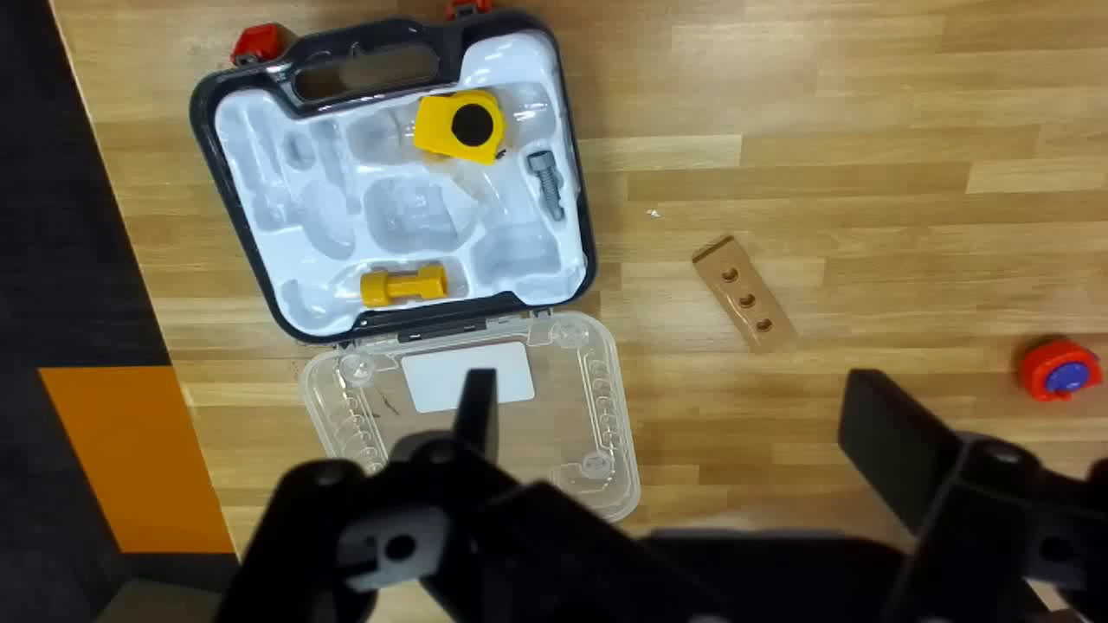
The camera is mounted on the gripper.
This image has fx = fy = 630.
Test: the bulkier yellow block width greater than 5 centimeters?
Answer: Yes.
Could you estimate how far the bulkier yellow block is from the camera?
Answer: 46.3 centimeters.
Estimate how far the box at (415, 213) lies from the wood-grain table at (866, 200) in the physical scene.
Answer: 37.3 centimeters.
